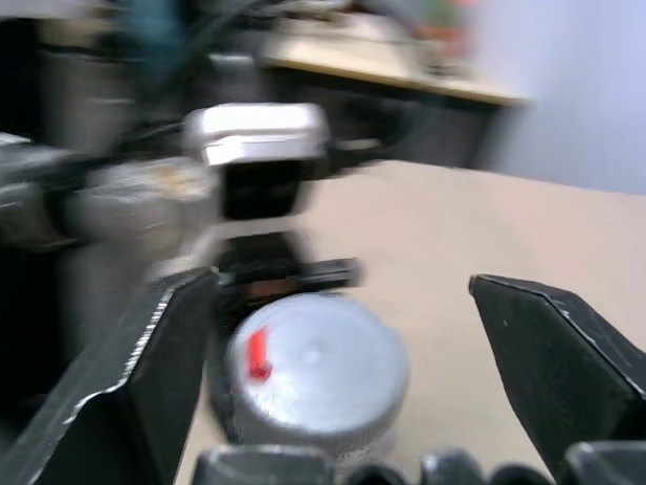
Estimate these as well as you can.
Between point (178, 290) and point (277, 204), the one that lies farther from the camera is point (277, 204).
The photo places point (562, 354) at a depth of 3 inches.
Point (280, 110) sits 6 inches from the camera.
